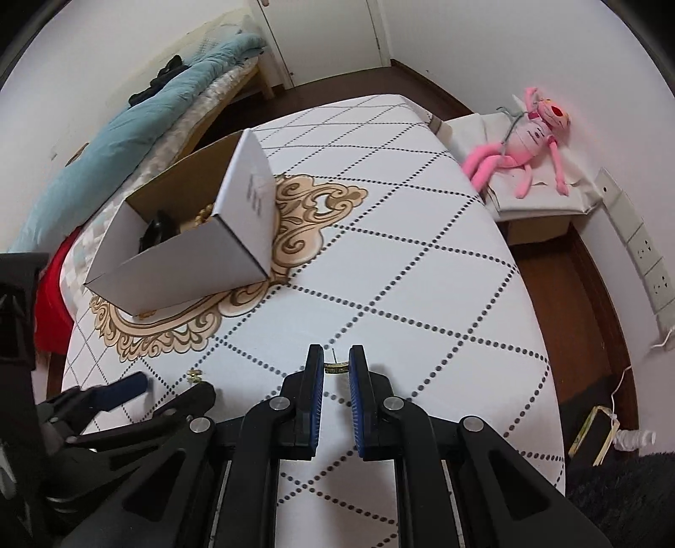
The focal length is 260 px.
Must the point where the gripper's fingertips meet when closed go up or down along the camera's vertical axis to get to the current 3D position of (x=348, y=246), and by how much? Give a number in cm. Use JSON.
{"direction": "up", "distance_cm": 6.5}

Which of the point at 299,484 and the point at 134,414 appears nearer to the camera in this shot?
the point at 299,484

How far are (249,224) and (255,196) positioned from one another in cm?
3.2

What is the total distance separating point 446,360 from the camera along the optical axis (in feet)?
0.432

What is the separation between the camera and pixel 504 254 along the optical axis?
0.495ft

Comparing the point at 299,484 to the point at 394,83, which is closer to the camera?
the point at 299,484

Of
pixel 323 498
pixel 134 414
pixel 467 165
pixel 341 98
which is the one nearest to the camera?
pixel 323 498

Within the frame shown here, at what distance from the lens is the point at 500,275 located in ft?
0.475

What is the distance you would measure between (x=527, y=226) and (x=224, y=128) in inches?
78.52

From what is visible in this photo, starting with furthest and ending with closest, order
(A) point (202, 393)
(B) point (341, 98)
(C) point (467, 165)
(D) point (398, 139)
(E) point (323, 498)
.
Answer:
(B) point (341, 98)
(C) point (467, 165)
(D) point (398, 139)
(A) point (202, 393)
(E) point (323, 498)

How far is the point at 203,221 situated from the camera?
0.245 meters

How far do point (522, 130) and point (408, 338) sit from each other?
694mm

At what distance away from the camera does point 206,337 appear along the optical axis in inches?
7.02

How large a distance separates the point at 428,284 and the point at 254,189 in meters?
0.143

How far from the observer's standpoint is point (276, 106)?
1526mm

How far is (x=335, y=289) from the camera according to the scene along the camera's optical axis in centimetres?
17.1

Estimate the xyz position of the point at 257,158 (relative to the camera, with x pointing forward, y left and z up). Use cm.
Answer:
(19.5, 6.6, 10.9)

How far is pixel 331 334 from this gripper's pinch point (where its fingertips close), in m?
0.029

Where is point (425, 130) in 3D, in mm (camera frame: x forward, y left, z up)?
(239, -101, 174)

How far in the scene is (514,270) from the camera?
14.4 cm

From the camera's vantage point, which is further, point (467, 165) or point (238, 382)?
point (467, 165)

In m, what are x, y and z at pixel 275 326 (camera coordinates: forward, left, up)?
(0.168, 0.039, -0.027)

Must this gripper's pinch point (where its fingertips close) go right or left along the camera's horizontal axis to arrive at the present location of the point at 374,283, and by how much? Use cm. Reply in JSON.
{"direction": "right", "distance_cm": 2.4}

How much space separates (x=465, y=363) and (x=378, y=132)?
25.1cm

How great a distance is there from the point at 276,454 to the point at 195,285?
0.531ft

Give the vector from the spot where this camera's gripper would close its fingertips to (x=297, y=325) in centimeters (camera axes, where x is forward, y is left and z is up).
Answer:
(3.6, 2.6, 1.2)

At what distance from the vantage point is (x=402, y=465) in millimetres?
50
